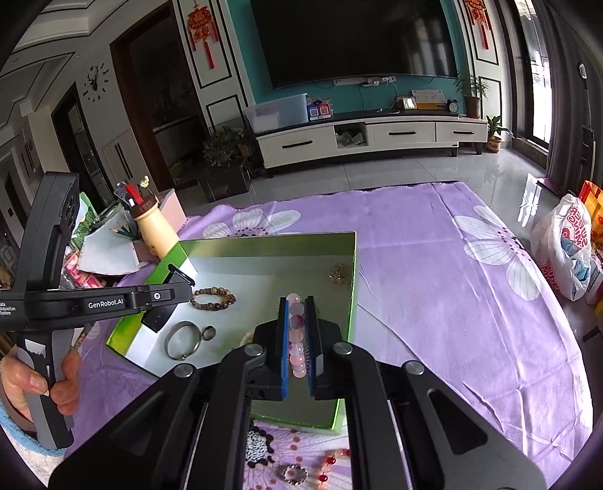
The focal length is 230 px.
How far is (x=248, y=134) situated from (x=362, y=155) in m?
0.954

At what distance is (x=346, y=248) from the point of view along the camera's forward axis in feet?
0.897

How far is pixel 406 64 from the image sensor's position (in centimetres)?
135.3

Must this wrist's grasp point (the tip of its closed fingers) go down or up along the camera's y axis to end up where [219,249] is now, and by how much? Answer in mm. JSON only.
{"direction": "up", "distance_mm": 30}

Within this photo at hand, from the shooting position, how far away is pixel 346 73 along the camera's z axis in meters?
1.491

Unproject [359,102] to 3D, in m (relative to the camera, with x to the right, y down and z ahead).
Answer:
(0.525, -1.223, 1.679)

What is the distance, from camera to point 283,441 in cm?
15.7

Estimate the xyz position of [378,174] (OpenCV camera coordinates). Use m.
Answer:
(0.575, -0.508, 1.550)

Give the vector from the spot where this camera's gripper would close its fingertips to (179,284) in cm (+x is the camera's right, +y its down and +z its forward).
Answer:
(-10.7, -0.1, 5.7)

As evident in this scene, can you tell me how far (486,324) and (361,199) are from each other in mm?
335

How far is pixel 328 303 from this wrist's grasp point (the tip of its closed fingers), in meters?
0.156

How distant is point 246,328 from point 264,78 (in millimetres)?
2026

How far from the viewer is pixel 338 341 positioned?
0.085 m

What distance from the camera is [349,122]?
1536 mm

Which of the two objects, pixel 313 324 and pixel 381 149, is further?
pixel 381 149

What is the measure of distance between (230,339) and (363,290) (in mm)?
177

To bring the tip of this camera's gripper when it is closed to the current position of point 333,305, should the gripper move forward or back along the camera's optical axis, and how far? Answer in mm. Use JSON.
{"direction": "forward", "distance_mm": 142}

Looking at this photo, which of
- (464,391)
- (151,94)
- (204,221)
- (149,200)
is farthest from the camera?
(151,94)

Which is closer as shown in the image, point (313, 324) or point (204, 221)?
point (313, 324)

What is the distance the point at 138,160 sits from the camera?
206.6cm

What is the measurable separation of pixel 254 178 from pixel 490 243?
1.923 meters

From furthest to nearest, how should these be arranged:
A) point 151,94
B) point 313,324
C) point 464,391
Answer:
1. point 151,94
2. point 464,391
3. point 313,324

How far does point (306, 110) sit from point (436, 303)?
1.676 m

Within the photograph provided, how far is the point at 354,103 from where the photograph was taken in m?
1.689

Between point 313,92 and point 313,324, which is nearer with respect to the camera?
point 313,324

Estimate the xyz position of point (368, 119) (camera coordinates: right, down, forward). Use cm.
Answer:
(52.7, -93.6, 149.9)

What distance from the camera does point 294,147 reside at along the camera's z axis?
1689 millimetres
